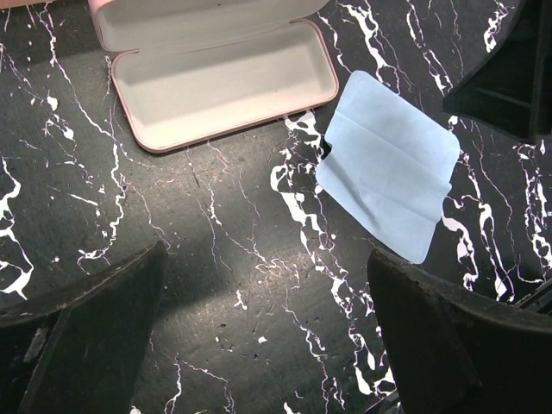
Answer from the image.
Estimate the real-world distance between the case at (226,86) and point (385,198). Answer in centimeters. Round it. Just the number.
16
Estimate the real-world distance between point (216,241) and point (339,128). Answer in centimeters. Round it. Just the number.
14
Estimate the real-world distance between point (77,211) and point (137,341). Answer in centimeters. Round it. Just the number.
14
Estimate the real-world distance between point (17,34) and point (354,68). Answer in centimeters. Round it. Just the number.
25
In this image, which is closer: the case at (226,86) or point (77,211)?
point (77,211)
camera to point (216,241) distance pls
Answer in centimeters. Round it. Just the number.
25
